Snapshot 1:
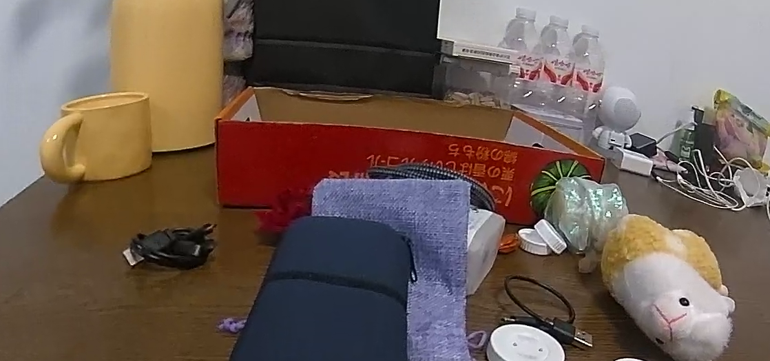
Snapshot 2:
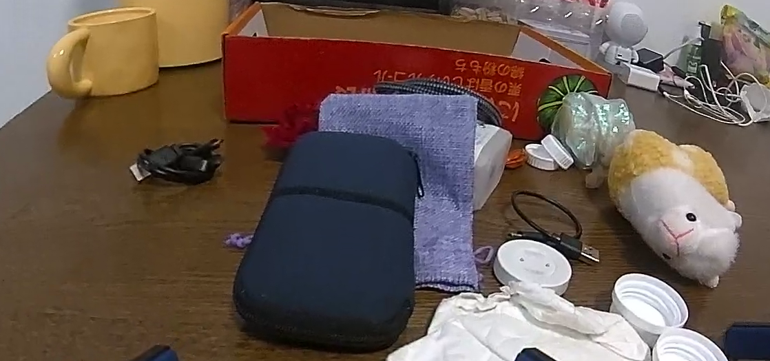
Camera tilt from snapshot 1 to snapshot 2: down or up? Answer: down
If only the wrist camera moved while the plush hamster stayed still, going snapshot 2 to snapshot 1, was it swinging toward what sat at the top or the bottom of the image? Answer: the top
